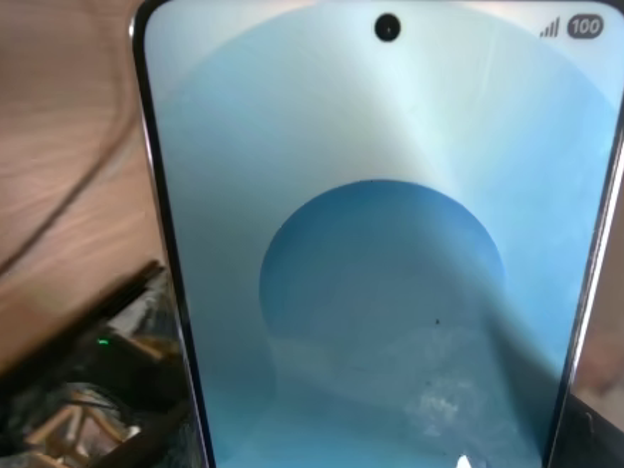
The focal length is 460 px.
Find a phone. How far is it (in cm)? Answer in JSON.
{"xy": [390, 135], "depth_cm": 6.8}
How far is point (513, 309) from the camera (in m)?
0.078
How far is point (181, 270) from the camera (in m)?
0.077
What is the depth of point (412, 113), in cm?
6.7
